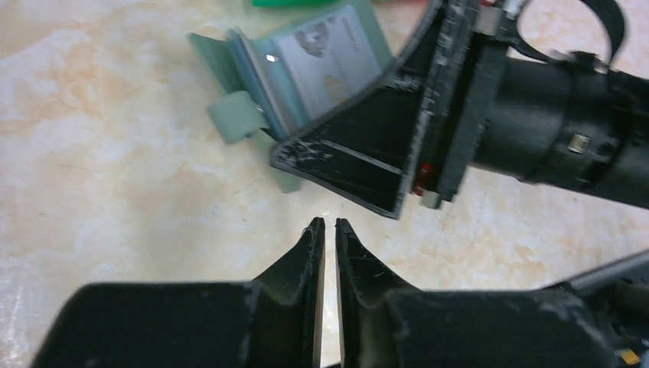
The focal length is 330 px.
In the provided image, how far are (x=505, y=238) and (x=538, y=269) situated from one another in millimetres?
61

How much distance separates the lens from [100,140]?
0.635 ft

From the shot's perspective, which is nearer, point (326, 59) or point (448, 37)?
point (448, 37)

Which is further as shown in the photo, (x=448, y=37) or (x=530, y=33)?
(x=530, y=33)

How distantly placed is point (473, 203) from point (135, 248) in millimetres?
281

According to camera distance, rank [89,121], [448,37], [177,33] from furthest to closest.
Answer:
[177,33], [89,121], [448,37]

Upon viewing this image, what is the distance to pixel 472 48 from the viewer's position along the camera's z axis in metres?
0.136

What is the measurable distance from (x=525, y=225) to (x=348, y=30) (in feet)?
0.876

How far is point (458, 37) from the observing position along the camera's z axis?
0.405 feet

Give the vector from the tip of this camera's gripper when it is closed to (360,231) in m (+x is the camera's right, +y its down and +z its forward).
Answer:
(0.025, 0.018, 0.114)

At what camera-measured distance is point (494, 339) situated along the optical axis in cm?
3.0

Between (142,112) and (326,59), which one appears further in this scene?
(326,59)

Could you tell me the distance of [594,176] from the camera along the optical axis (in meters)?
0.150

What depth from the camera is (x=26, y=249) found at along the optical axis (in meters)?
0.177

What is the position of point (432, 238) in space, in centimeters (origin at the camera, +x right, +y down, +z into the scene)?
(9.1, 4.8, 29.3)

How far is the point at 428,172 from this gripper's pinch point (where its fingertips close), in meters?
0.054

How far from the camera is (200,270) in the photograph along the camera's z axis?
213mm

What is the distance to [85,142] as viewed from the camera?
19.0cm

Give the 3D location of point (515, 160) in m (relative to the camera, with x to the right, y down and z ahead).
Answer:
(0.087, -0.011, 0.154)

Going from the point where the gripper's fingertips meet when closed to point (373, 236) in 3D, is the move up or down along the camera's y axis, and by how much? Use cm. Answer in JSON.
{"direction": "down", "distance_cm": 2.3}

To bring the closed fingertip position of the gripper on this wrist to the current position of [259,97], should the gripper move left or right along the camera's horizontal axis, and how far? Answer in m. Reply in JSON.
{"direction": "left", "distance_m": 0.038}

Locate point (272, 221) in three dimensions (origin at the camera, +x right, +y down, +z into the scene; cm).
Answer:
(-4.1, 2.7, 23.4)

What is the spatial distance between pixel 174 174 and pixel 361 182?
0.399ft

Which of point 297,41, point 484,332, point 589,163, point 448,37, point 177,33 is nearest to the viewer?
point 484,332

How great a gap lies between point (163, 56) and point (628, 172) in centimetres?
25.6

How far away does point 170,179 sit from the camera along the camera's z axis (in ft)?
0.683

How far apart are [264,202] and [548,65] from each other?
0.181 meters
